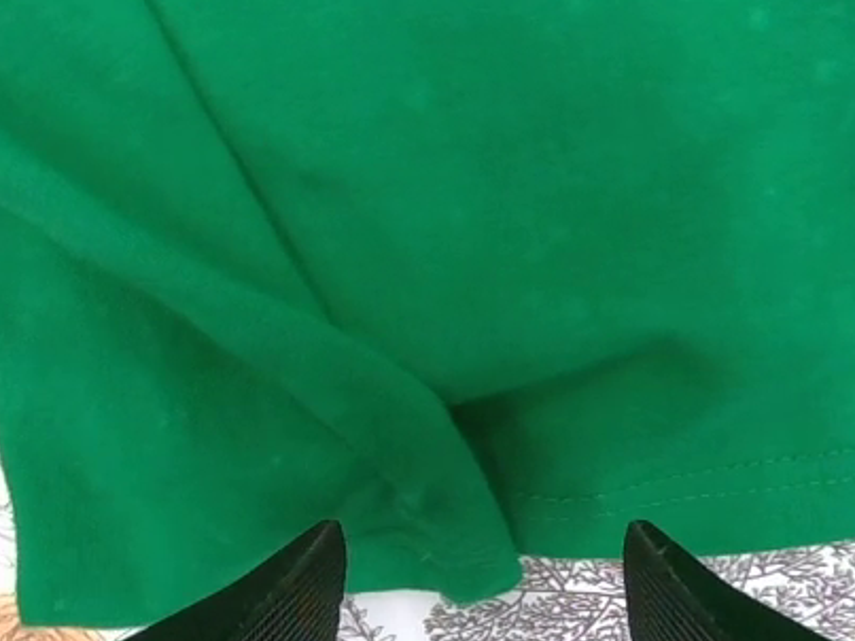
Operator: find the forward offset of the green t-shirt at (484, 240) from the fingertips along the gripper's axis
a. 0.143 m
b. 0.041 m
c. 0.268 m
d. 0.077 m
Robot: b
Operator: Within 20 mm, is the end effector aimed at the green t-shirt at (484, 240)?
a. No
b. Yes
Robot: a
